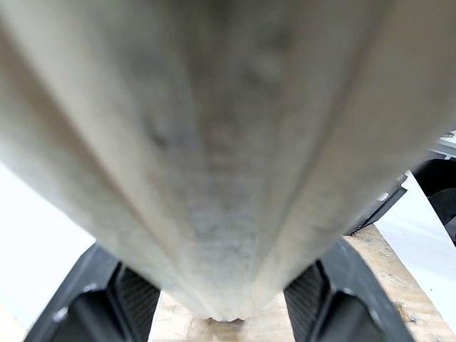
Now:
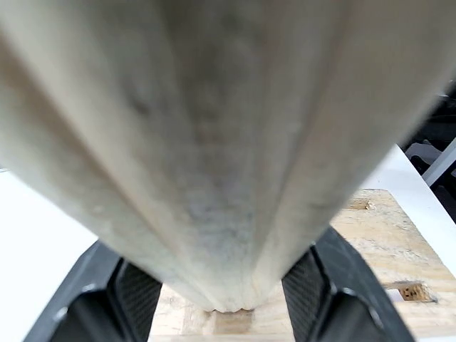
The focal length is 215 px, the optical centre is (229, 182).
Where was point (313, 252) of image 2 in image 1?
on the gripper
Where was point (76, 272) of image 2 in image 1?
on the gripper
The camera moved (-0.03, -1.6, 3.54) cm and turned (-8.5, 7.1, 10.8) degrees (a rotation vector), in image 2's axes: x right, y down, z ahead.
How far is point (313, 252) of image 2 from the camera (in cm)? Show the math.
Same point in image 1: it moves with the camera, so can't triangulate
Estimated depth ≈ 6.1 cm
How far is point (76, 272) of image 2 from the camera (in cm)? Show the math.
Same point in image 1: it moves with the camera, so can't triangulate
Estimated depth ≈ 5.8 cm
